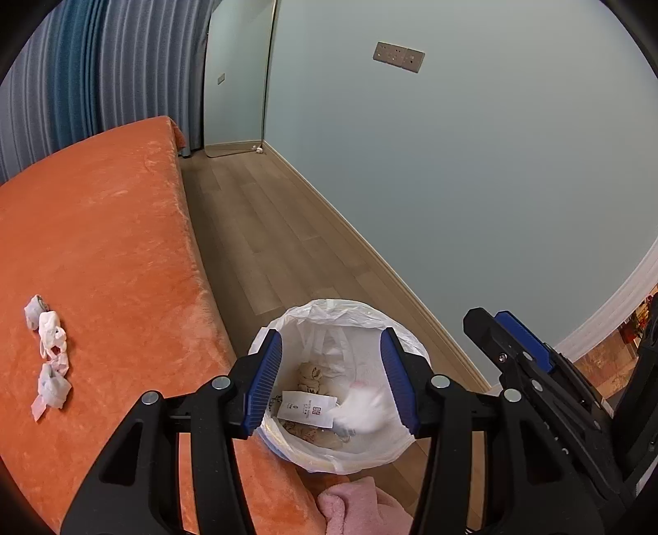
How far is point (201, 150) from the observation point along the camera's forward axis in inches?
66.17

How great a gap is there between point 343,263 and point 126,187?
3.110ft

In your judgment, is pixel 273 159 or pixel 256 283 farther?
pixel 273 159

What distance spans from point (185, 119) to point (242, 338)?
62.46 inches

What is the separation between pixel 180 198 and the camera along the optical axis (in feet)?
1.865

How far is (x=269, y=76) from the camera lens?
149.6 centimetres

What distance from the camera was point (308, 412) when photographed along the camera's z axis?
0.437 metres

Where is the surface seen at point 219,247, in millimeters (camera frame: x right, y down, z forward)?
(-502, -90, 1077)

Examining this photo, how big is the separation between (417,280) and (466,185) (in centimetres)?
45.8

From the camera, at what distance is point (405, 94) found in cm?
76.7

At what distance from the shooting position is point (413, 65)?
0.679 meters

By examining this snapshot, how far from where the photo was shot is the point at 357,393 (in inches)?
19.05

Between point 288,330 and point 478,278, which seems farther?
point 478,278

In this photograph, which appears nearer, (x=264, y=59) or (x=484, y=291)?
(x=484, y=291)

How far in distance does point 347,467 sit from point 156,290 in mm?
390

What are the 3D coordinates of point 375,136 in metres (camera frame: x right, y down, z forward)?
(0.194, -0.558, 0.965)

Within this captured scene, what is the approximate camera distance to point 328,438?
16.62 inches

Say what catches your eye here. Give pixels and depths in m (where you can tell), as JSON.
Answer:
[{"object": "paper hotel sachet", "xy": [306, 409], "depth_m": 0.440}, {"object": "orange bed cover", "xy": [103, 230]}, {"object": "lined trash bin", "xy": [287, 324], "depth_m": 0.350}]
